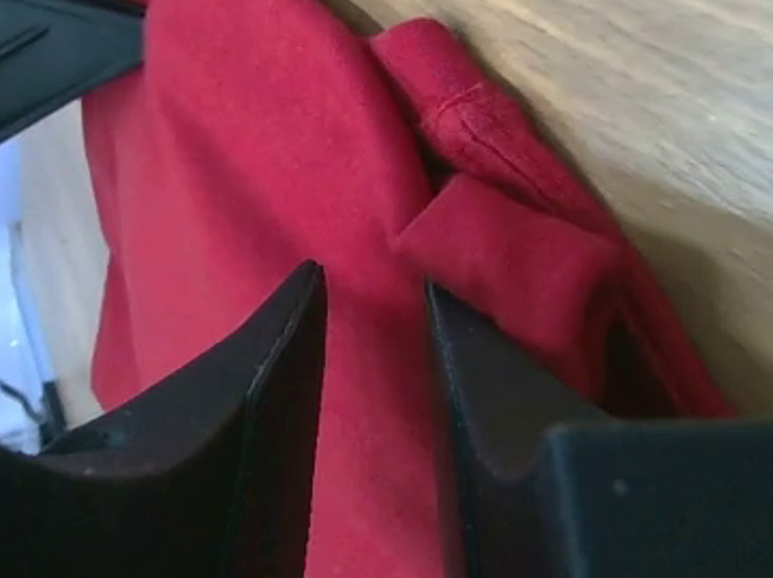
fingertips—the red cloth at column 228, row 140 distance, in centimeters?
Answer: Distance from the claw tips to the red cloth at column 228, row 140 is estimated at 6.7 centimeters.
